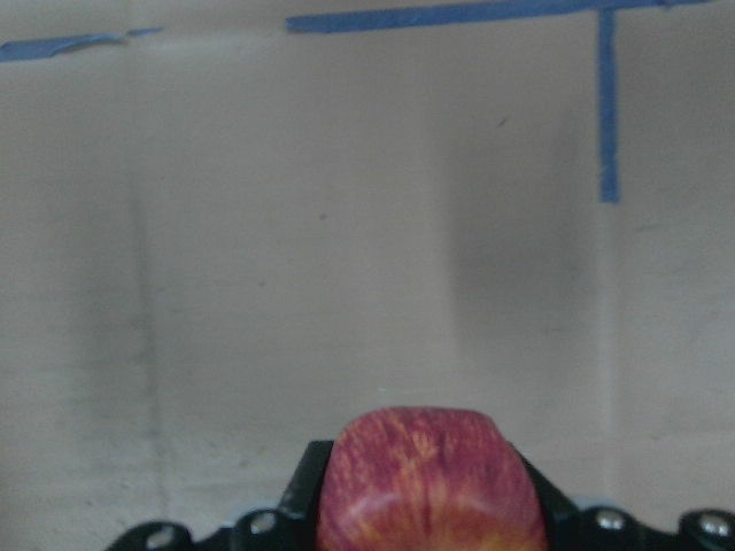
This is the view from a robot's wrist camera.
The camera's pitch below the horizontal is 86°.
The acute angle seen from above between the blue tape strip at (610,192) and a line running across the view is 87°.
